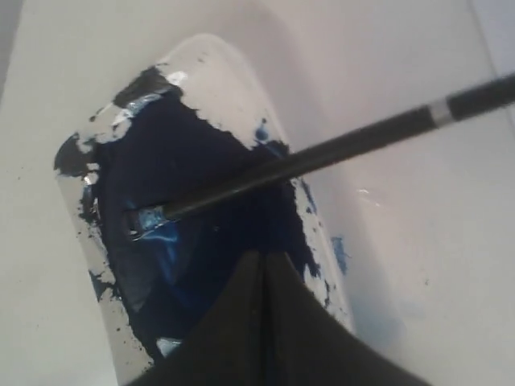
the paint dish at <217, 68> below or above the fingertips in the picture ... above
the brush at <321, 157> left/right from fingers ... right 0.033 m
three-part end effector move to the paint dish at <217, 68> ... left 0.022 m, then up 0.052 m, then forward 0.128 m
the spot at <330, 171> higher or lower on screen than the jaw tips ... higher
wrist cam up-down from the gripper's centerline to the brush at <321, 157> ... up 0.010 m
